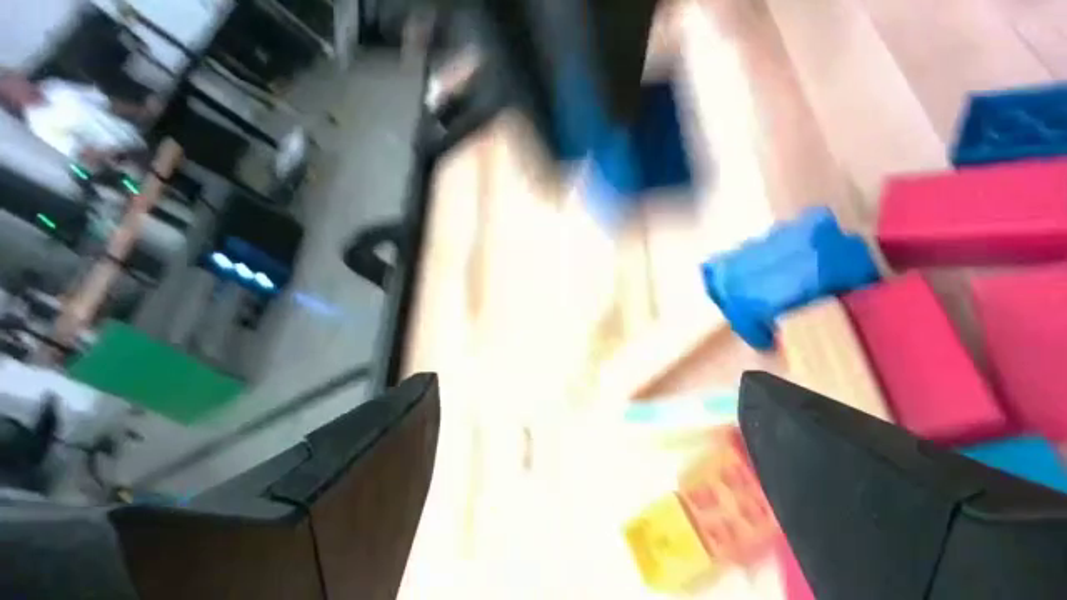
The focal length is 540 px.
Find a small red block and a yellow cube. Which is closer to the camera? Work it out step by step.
Small red block: at (946, 409), depth ~ 18.2 cm
Yellow cube: at (676, 564), depth ~ 22.7 cm
Comparison: 18.2 < 22.7
Closer: small red block
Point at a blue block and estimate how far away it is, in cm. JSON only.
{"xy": [806, 264], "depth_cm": 23.5}
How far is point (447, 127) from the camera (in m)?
0.601
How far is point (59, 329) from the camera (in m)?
2.834
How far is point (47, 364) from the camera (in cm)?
291.4
